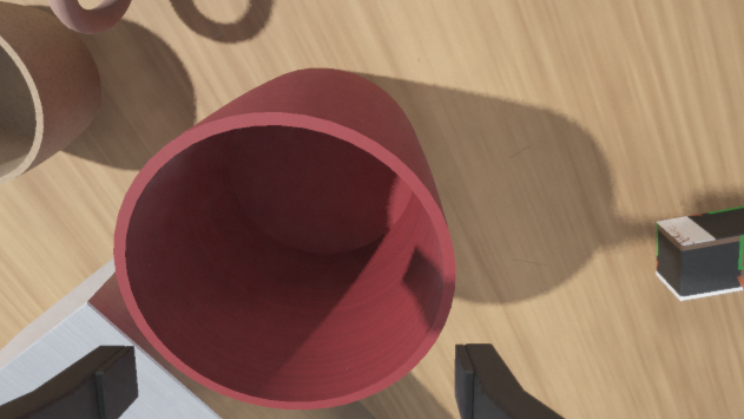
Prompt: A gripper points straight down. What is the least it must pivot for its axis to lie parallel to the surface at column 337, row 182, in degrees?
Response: 90

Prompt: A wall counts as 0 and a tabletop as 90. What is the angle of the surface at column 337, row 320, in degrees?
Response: 2

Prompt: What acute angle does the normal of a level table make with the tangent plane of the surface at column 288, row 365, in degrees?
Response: 1

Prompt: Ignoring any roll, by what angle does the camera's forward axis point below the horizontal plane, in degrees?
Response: 66

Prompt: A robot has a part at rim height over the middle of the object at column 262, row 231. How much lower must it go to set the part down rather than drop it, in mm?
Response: 117

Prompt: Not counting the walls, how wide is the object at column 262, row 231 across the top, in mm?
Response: 114

